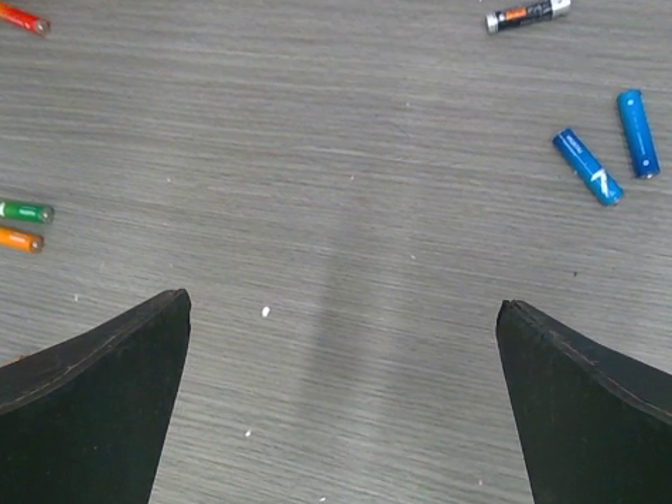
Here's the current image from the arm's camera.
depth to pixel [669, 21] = 26.8cm.
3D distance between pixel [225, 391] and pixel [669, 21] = 29.3cm.
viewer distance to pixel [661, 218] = 25.6cm.
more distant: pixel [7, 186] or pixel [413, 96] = Pixel [7, 186].
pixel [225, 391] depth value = 28.9cm.
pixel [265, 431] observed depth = 28.2cm.
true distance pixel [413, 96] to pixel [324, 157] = 5.7cm.
